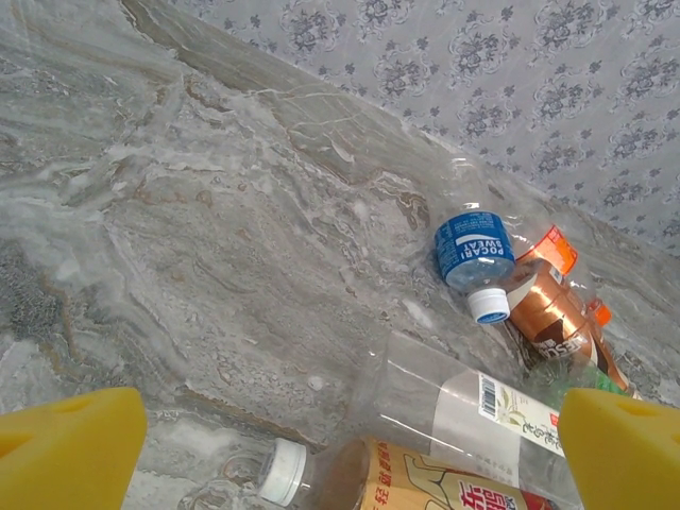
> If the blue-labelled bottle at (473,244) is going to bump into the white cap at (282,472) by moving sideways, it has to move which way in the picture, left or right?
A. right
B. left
B. left
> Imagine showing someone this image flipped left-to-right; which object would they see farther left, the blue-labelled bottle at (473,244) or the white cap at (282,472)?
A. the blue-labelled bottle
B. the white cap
A. the blue-labelled bottle
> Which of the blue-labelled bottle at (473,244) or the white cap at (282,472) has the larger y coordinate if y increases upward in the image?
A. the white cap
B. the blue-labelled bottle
B. the blue-labelled bottle
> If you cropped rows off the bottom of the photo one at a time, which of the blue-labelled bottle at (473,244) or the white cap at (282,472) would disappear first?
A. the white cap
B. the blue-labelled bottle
A. the white cap
